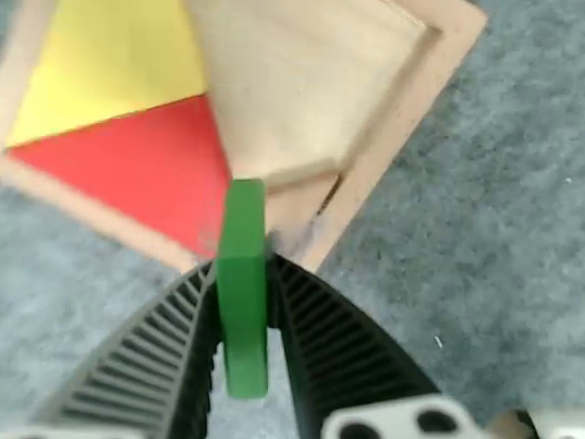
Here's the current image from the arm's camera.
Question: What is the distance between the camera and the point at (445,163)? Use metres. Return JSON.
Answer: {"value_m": 0.163}

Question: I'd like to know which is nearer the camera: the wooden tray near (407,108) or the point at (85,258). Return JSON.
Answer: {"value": "wooden tray near (407,108)"}

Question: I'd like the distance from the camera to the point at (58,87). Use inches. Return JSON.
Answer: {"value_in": 5.7}

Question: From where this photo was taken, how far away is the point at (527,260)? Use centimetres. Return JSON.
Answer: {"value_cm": 18.0}

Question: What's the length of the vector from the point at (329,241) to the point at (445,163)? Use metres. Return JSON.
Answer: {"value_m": 0.046}

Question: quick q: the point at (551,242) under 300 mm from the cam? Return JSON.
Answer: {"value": true}

